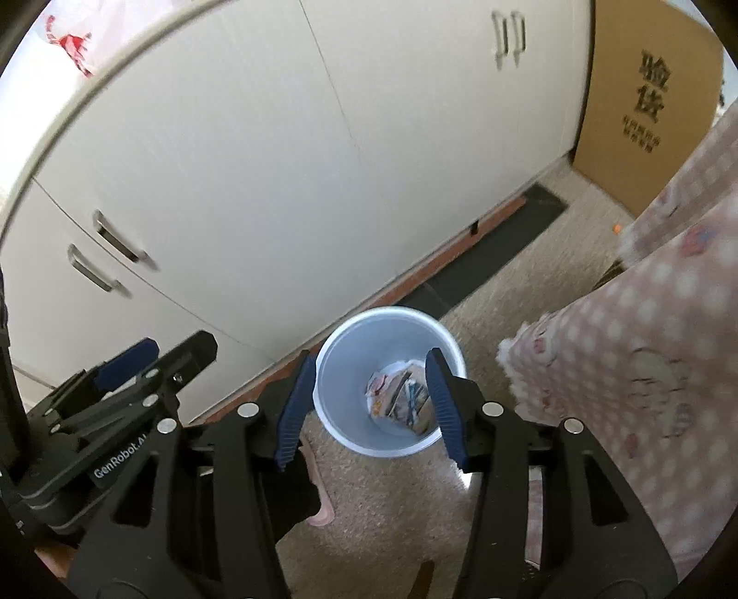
- Length of the straight line joining the spot at pixel (413, 484) and the spot at pixel (348, 429)?
A) 0.27 m
B) 2.24 m
C) 1.10 m
D) 0.54 m
- A) 0.27 m
- Distance to the spot at pixel (591, 247) exceeds distance to the spot at pixel (412, 155) by how much?
A) 0.23 m
B) 0.67 m
C) 0.39 m
- A) 0.23 m
- Of the two, the spot at pixel (496, 59) and the spot at pixel (413, 484), which is closest to the camera?
A) the spot at pixel (496, 59)
B) the spot at pixel (413, 484)
- A) the spot at pixel (496, 59)
- I'd like to know the distance between the spot at pixel (300, 483) and the spot at pixel (507, 390).
A) 0.52 m
B) 0.92 m
C) 0.30 m
D) 1.62 m
- A) 0.52 m
- From where the camera is, is the spot at pixel (348, 429) the more distant one compared to the spot at pixel (507, 390)?
A) Yes
B) No
- B) No
- Distance from camera to the spot at pixel (300, 483): does it exceed 0.3 m?
A) Yes
B) No
- A) Yes
- I'm wondering how far the spot at pixel (496, 59) is from the spot at pixel (591, 247).
A) 0.35 m
B) 1.15 m
C) 0.63 m
D) 2.10 m
- C) 0.63 m
